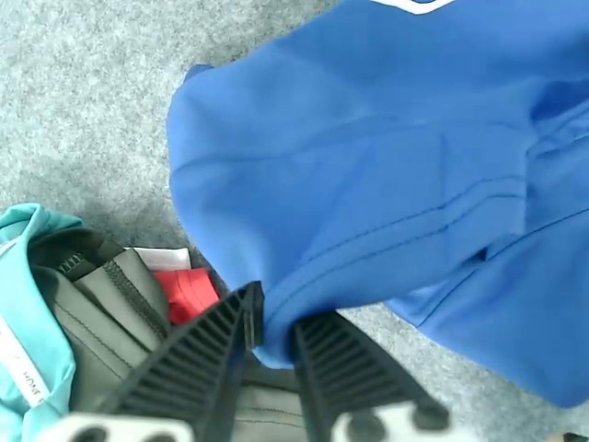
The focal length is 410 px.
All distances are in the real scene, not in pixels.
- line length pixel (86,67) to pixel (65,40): 2.0 centimeters
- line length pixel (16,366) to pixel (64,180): 11.8 centimeters
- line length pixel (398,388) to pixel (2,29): 30.3 centimeters
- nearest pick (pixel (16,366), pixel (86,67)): pixel (16,366)
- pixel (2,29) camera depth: 25.4 centimeters
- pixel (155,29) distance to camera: 23.7 centimeters
